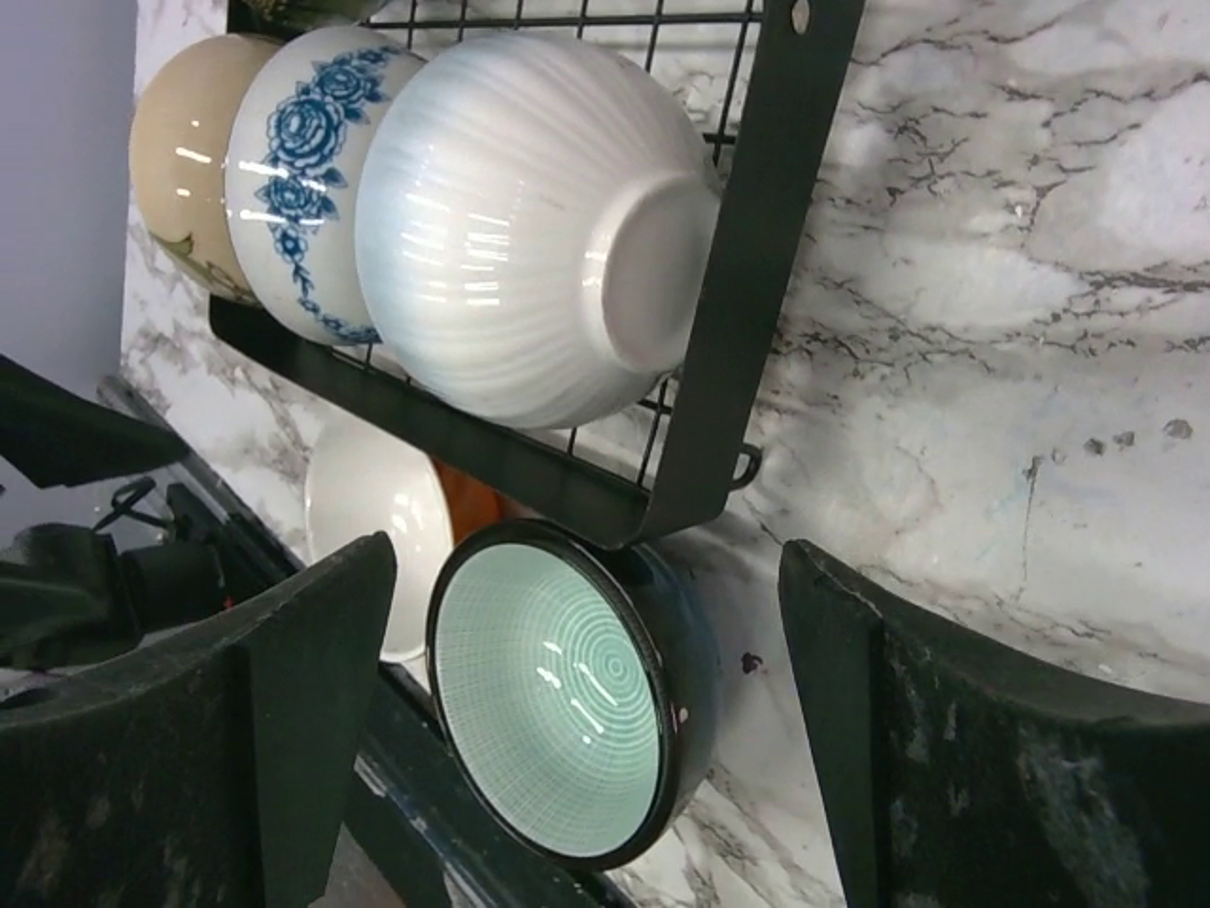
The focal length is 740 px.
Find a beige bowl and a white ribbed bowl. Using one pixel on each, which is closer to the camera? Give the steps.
Beige bowl: pixel (190, 152), depth ≈ 27.9 cm
White ribbed bowl: pixel (532, 235), depth ≈ 18.0 cm
Compare the depths: 18.0 < 27.9
Closer to the camera: white ribbed bowl
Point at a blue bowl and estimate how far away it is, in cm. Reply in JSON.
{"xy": [305, 173], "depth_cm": 23.6}
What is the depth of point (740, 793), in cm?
29.0
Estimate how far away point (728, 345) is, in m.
0.216
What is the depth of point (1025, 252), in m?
0.209
